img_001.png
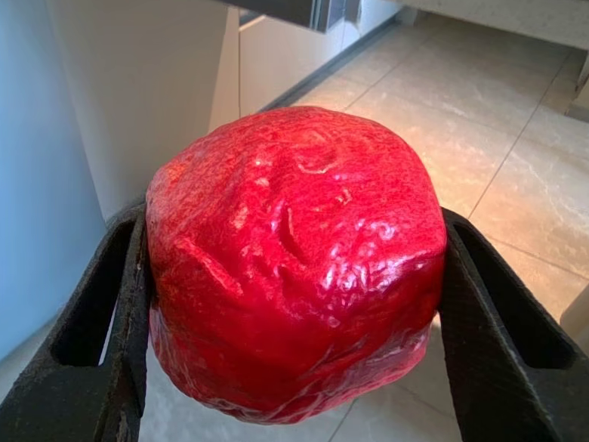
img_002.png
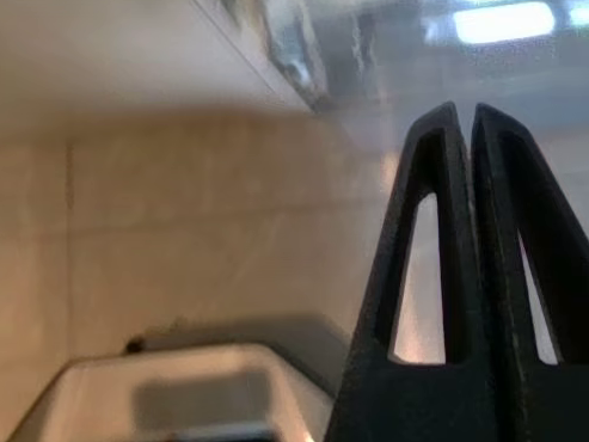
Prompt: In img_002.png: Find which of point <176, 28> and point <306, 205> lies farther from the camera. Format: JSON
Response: {"value": "point <306, 205>"}

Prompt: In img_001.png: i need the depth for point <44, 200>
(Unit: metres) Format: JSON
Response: {"value_m": 0.97}

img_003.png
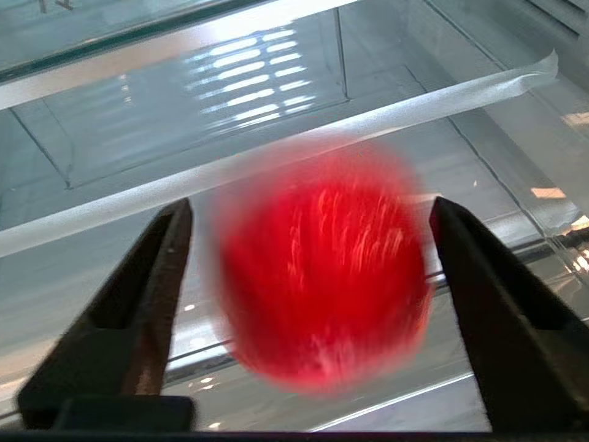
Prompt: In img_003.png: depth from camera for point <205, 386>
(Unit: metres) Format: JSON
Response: {"value_m": 0.29}

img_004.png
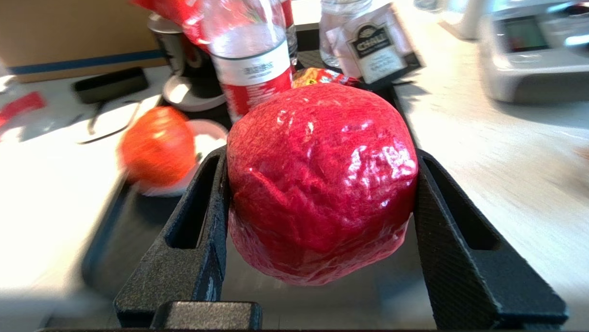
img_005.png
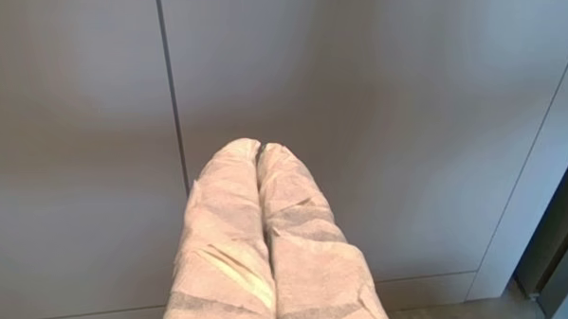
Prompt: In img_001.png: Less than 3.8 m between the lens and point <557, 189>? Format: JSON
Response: {"value": true}

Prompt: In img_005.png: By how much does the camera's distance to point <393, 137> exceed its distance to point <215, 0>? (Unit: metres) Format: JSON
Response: {"value_m": 0.20}

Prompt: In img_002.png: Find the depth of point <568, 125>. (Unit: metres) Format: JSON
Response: {"value_m": 1.15}

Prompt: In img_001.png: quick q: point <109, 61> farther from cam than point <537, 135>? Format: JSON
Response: {"value": false}

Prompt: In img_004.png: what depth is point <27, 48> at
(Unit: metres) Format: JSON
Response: {"value_m": 0.51}

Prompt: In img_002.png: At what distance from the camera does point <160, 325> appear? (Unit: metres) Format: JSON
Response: {"value_m": 1.25}

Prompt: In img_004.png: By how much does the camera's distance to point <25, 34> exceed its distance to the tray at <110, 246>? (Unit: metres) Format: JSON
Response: {"value_m": 0.19}

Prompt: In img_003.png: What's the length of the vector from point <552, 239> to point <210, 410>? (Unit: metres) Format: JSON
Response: {"value_m": 0.27}

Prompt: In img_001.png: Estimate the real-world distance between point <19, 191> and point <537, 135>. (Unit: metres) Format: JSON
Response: {"value_m": 1.73}

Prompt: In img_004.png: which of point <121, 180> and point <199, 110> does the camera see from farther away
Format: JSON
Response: {"value": "point <199, 110>"}

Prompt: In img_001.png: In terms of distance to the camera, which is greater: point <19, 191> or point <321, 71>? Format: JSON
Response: {"value": "point <321, 71>"}

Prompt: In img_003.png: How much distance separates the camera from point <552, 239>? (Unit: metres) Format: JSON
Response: {"value_m": 0.30}

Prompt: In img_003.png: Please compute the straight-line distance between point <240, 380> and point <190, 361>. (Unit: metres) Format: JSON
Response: {"value_m": 0.04}

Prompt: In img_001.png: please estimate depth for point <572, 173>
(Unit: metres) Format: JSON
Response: {"value_m": 1.73}

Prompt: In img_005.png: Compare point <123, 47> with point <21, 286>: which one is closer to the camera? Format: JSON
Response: {"value": "point <123, 47>"}

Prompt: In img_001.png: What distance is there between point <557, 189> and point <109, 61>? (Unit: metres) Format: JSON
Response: {"value_m": 1.41}

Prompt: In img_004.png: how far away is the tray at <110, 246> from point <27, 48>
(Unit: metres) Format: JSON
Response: {"value_m": 0.43}

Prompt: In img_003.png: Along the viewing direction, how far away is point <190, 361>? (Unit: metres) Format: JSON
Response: {"value_m": 0.30}

